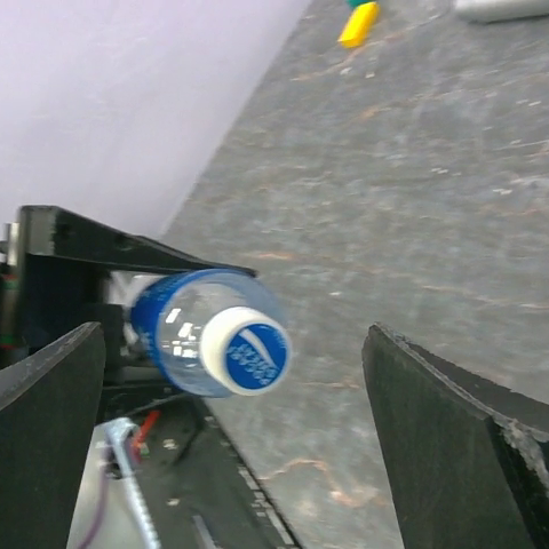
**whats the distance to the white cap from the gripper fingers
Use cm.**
2.8

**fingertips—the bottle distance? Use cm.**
2.8

